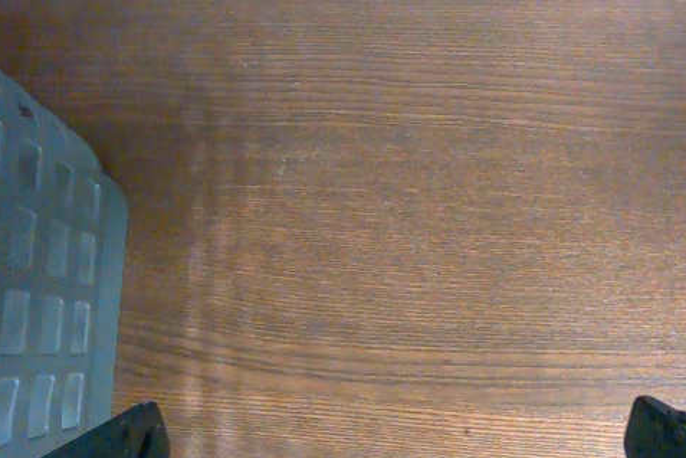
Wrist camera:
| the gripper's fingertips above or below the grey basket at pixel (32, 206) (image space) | below |
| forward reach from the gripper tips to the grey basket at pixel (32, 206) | 0.134 m |
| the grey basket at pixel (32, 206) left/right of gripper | left |
